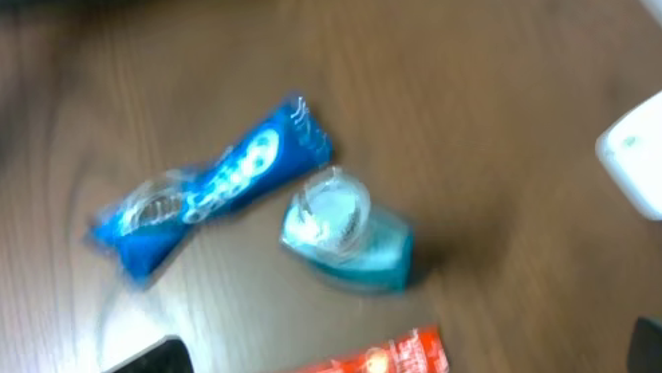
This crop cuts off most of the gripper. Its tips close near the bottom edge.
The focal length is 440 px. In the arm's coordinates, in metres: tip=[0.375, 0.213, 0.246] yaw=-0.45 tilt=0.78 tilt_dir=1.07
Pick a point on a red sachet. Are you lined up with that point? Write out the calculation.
Red sachet: pixel (406, 361)
Where the gripper would land if lowered vertically: (382, 367)
Offset right in the picture ≈ 0.019 m
Offset up in the picture ≈ 0.005 m
Picture right, in the arm's axes = (cos(yaw), sin(yaw)) = (cos(-0.45), sin(-0.45)) = (0.900, -0.435)
Picture up, in the arm's axes = (-sin(yaw), cos(yaw)) = (0.435, 0.900)
Move = offset right × picture right + offset up × picture up = 0.019 × (0.900, -0.435) + 0.005 × (0.435, 0.900) = (0.019, -0.004) m
Goal = tip + move = (0.375, 0.213) + (0.019, -0.004) = (0.394, 0.209) m
Length of the move = √(0.019² + (-0.004)²) = 0.019 m
Lined up (within 0.02 m)? 0.019 < 0.02, so yes
